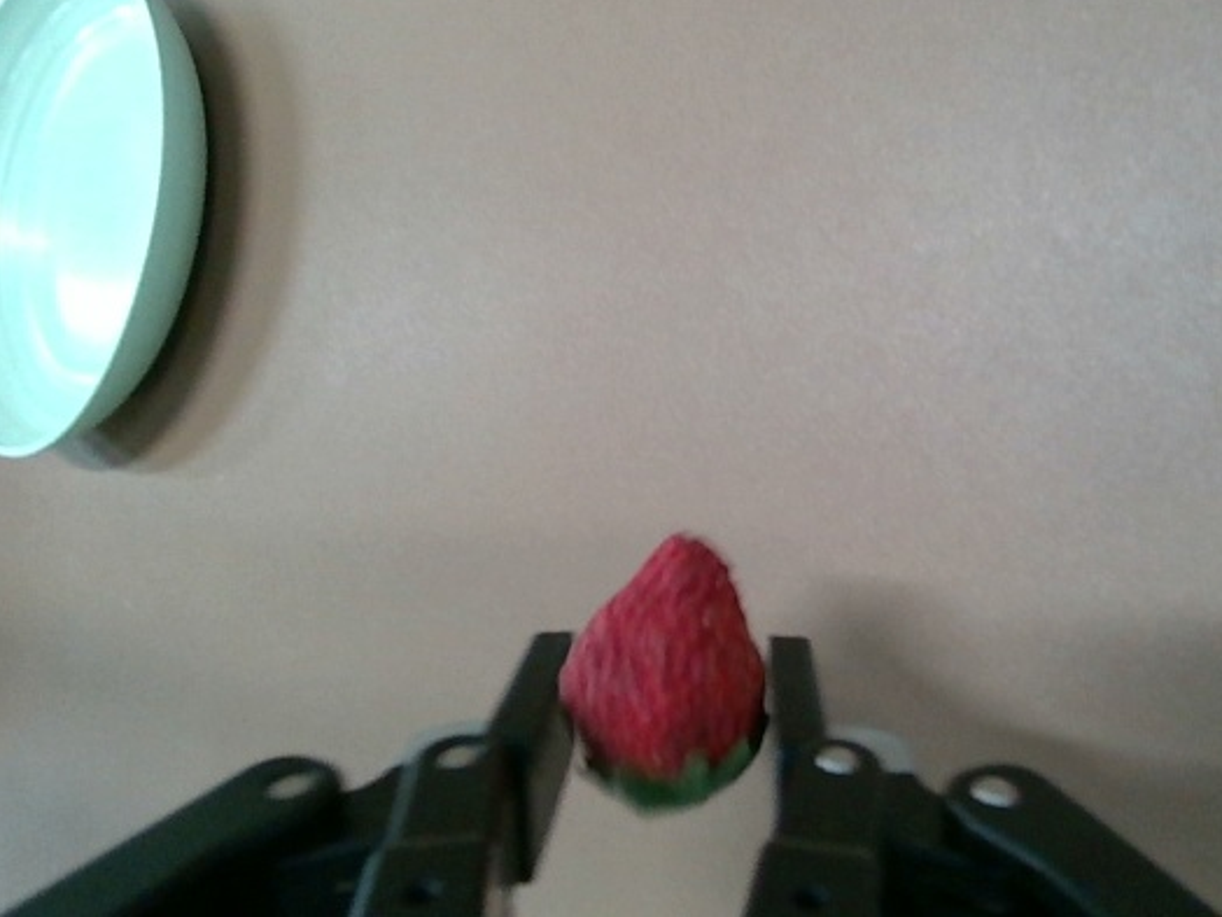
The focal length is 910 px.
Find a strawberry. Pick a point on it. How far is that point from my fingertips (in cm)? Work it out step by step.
Where the fingertips would meet: at (674, 689), depth: about 16.4 cm
Strawberry: at (663, 670), depth: about 12.1 cm
Ahead = object depth - fingertip depth = 12.1 - 16.4 = -4.3 cm
Right of the fingertips: about 0.1 cm
Down from the fingertips: about -1.8 cm
Straight-line distance = sqrt(ahead^2 + right^2 + down^2) = sqrt((-4.3)^2 + 0.1^2 + (-1.8)^2) = 4.7 cm
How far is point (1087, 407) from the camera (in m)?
0.168
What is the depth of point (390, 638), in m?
0.265
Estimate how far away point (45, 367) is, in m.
0.370
